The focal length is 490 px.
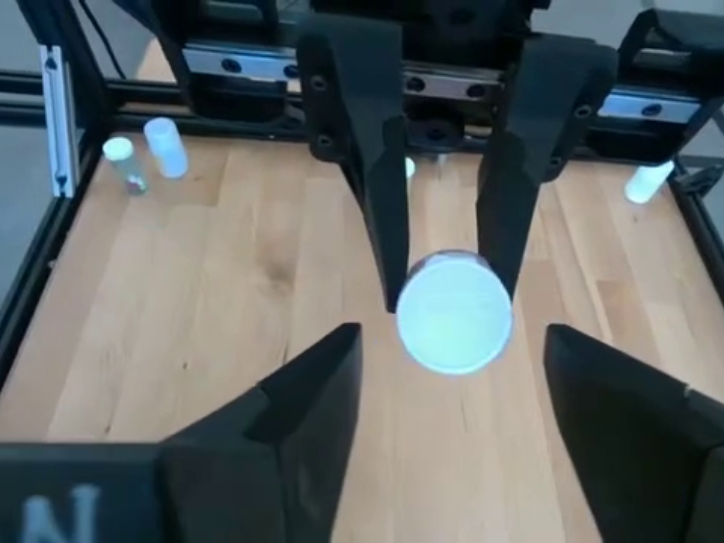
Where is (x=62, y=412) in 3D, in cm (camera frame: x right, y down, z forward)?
(-25.1, 11.9, 42.7)

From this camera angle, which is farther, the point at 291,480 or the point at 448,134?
the point at 448,134

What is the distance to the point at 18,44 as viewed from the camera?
6.552 ft

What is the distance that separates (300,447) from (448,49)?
0.437 feet

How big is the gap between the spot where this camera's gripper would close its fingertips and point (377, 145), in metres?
0.059

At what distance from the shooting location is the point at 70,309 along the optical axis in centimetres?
48.1

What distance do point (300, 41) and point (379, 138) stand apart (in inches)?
1.36

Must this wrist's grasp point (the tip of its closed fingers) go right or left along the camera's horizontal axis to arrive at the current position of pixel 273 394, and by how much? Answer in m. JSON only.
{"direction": "left", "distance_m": 0.033}

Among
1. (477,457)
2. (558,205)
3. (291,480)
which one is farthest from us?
(558,205)

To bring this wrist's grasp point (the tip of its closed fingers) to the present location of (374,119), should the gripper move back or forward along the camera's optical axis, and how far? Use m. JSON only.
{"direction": "forward", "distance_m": 0.025}

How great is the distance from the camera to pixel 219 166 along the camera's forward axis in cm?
59.2

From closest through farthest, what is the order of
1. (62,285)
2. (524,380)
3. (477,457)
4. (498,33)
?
(498,33) < (477,457) < (524,380) < (62,285)

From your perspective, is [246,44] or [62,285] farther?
[62,285]

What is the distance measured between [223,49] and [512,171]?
0.099 m

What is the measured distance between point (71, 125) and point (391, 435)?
1.558ft

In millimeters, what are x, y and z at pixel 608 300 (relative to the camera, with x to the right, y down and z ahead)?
(274, 33, 515)

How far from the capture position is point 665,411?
63 millimetres

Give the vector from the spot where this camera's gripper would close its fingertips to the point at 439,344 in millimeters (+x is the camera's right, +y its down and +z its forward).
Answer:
(-2, -1, 1)

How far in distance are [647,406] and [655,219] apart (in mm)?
625

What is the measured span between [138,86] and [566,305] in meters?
0.582

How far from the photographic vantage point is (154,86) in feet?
2.066

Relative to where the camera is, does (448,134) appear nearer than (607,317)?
Yes

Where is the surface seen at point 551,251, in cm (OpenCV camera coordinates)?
(22.2, -2.4, 54.9)

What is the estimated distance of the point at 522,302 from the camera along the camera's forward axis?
1.667ft

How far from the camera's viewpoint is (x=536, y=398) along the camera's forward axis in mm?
450

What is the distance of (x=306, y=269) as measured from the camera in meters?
0.519

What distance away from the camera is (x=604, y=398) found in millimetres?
77
